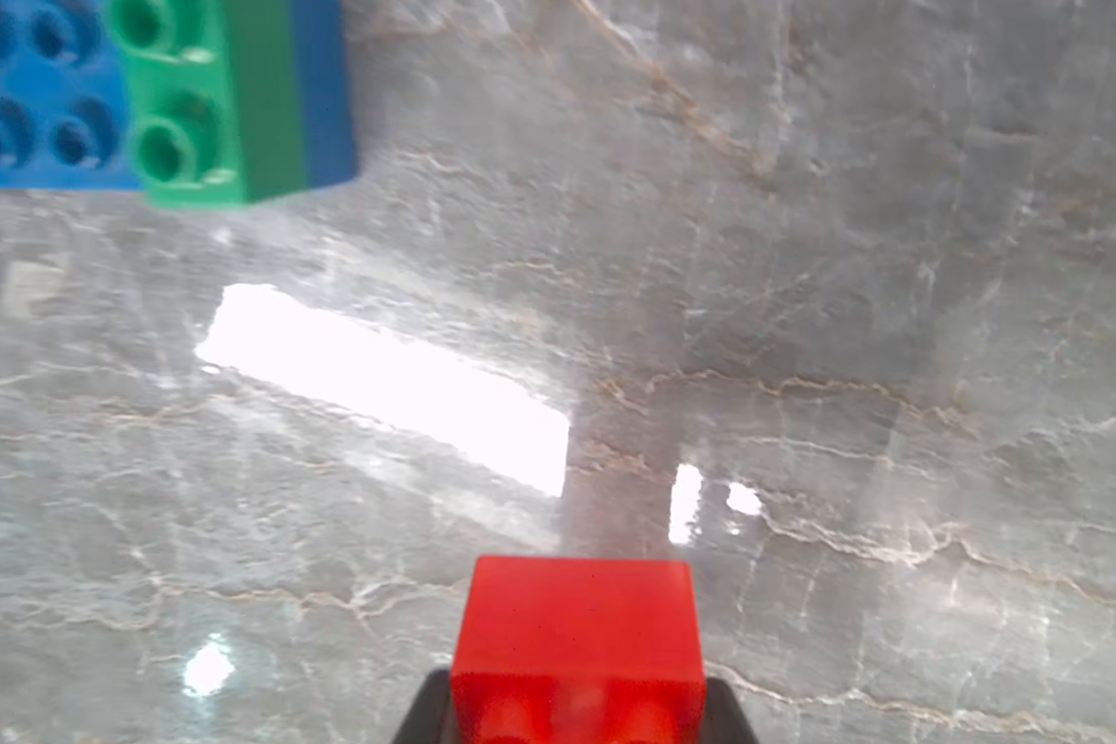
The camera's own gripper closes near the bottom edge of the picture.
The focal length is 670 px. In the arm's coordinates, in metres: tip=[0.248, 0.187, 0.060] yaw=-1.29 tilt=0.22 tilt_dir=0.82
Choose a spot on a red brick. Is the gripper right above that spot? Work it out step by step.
Red brick: at (576, 634)
Spot straight below the gripper: (577, 717)
Error right in the image ≈ 0.000 m
Error up in the image ≈ 0.016 m
Image right, in the arm's axes = (cos(yaw), sin(yaw)) = (cos(-1.29), sin(-1.29)) = (0.277, -0.961)
Image up, in the arm's axes = (-sin(yaw), cos(yaw)) = (0.961, 0.277)
Move = error right · image right + error up · image up = 0.000 · (0.277, -0.961) + 0.016 · (0.961, 0.277) = (0.015, 0.004) m
Goal = tip + move = (0.248, 0.187) + (0.015, 0.004) = (0.263, 0.191) m
Length of the move = √(0.015² + 0.004²) = 0.016 m
Lined up (within 0.02 m)? 0.016 < 0.02, so yes
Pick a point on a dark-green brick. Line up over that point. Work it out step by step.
Dark-green brick: at (202, 78)
Spot straight below the gripper: (577, 717)
Error right in the image ≈ -0.055 m
Error up in the image ≈ 0.081 m
Image right, in the arm's axes = (cos(yaw), sin(yaw)) = (cos(-1.29), sin(-1.29)) = (0.277, -0.961)
Image up, in the arm's axes = (-sin(yaw), cos(yaw)) = (0.961, 0.277)
Move = error right · image right + error up · image up = -0.055 · (0.277, -0.961) + 0.081 · (0.961, 0.277) = (0.063, 0.075) m
Goal = tip + move = (0.248, 0.187) + (0.063, 0.075) = (0.311, 0.262) m
Length of the move = √(0.063² + 0.075²) = 0.098 m
Lined up to begin with (within 0.02 m)? 0.098 ≥ 0.02, so no
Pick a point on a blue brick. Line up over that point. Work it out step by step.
Blue brick: at (35, 87)
Spot straight below the gripper: (577, 717)
Error right in the image ≈ -0.100 m
Error up in the image ≈ 0.081 m
Image right, in the arm's axes = (cos(yaw), sin(yaw)) = (cos(-1.29), sin(-1.29)) = (0.277, -0.961)
Image up, in the arm's axes = (-sin(yaw), cos(yaw)) = (0.961, 0.277)
Move = error right · image right + error up · image up = -0.100 · (0.277, -0.961) + 0.081 · (0.961, 0.277) = (0.050, 0.119) m
Goal = tip + move = (0.248, 0.187) + (0.050, 0.119) = (0.298, 0.306) m
Length of the move = √(0.050² + 0.119²) = 0.129 m
Lined up to begin with (within 0.02 m)? 0.129 ≥ 0.02, so no
